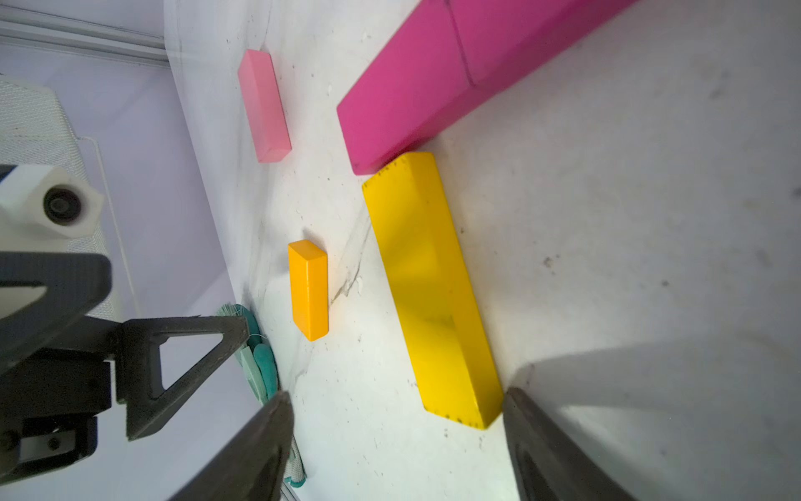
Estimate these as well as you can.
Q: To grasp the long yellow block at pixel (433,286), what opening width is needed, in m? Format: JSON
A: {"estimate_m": 0.032}
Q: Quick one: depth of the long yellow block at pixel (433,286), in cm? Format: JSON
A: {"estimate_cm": 10.0}
